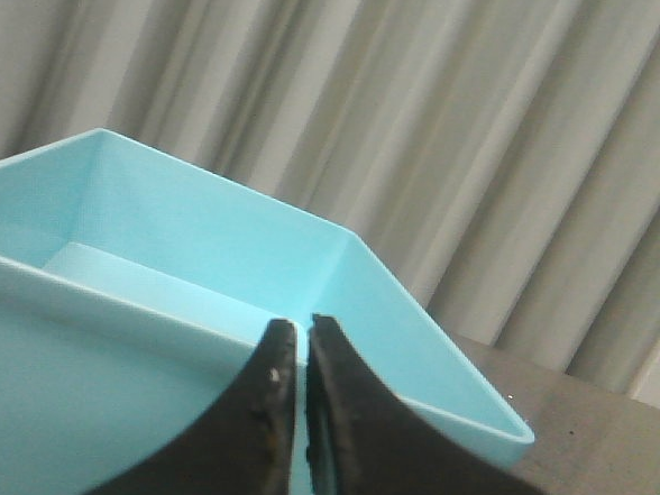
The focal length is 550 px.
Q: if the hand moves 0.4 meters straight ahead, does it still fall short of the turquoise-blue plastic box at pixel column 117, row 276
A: No.
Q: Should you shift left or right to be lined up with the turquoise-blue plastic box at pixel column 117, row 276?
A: Left.
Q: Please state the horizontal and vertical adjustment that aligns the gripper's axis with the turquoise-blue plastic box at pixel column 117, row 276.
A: 0.141 meters left; 0.119 meters down.
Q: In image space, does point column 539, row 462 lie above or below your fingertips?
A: Below.
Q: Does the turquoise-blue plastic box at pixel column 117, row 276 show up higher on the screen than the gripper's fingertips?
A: Yes.
